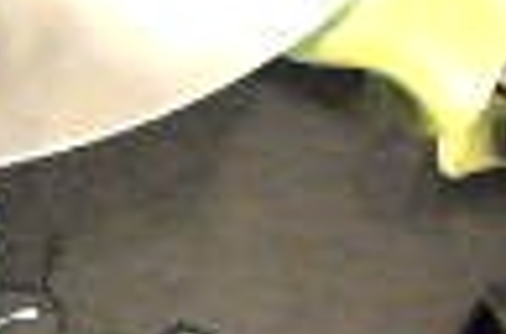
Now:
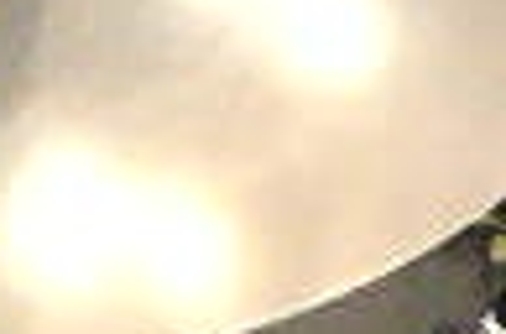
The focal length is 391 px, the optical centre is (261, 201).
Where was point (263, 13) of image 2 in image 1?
out of view
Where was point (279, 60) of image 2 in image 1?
out of view
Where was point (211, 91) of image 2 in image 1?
out of view
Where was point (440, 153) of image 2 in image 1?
out of view
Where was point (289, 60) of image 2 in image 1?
out of view
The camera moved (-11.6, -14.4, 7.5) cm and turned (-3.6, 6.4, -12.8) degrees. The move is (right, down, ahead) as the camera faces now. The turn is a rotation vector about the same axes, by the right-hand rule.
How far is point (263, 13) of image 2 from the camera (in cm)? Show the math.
Same point in image 1: out of view, so can't triangulate
Estimated depth ≈ 9.4 cm
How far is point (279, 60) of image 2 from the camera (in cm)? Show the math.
Same point in image 1: out of view, so can't triangulate
Estimated depth ≈ 10.4 cm
